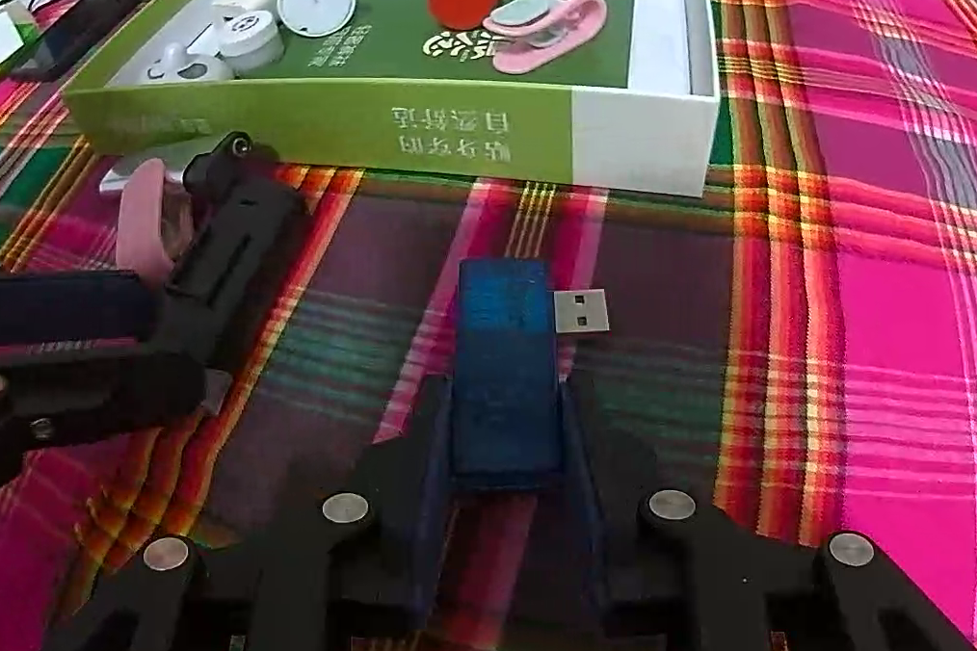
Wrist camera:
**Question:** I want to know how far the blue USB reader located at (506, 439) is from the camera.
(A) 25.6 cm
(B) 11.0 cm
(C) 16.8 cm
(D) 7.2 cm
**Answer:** B

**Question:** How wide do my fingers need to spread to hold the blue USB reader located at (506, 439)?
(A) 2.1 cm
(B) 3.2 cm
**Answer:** A

